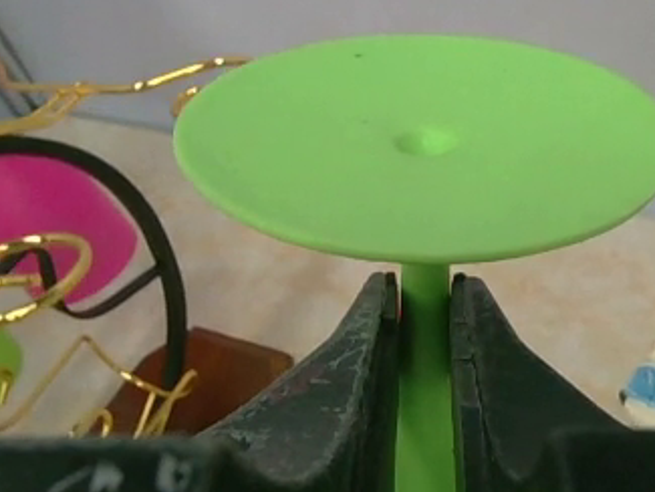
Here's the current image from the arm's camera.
**I need to know: is point (424, 255) nearer the camera than point (174, 196) is? Write 1 for yes and 0 for no.**
1

**i need the depth for point (341, 359)
(Unit: centimetres) Number only.**
10.4

**How much distance separates the camera from point (414, 158)? (Unit: centimetres) Number only.**
11.2

**Which one is closer up, point (434, 196) or point (180, 240)?**
point (434, 196)

